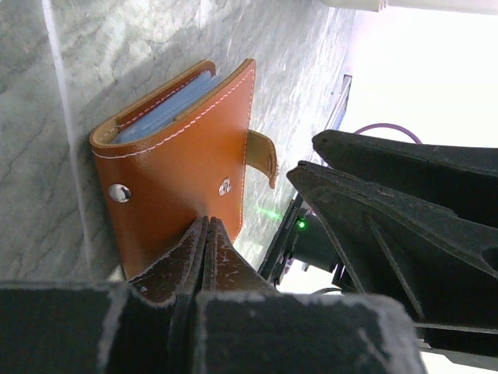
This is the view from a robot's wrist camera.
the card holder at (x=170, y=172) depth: 11.1 centimetres
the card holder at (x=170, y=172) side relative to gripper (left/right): left
